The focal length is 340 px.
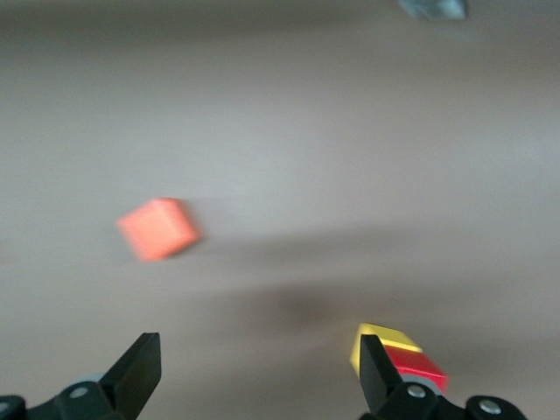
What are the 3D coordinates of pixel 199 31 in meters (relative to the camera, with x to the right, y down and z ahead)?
(-0.094, -0.206, 0.382)

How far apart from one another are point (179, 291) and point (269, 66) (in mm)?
278

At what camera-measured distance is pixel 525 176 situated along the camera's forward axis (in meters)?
0.41

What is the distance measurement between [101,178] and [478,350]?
0.49m

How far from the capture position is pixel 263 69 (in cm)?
38.7

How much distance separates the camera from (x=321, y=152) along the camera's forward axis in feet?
1.29

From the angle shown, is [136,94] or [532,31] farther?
[532,31]

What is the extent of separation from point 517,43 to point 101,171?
1.677 ft

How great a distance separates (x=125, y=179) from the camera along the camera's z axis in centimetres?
38.0

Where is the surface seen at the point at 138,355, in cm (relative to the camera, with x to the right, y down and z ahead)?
(-5.5, 5.4, 12.8)

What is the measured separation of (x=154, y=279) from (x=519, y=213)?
44.2 centimetres

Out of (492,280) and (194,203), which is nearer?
(194,203)

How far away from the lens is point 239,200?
38.9cm

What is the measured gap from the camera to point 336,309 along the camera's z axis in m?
0.40

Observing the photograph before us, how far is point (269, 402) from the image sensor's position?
15.65 inches

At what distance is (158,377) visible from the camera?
15.0 centimetres

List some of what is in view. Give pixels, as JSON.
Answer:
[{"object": "yellow cube", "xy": [382, 335]}]
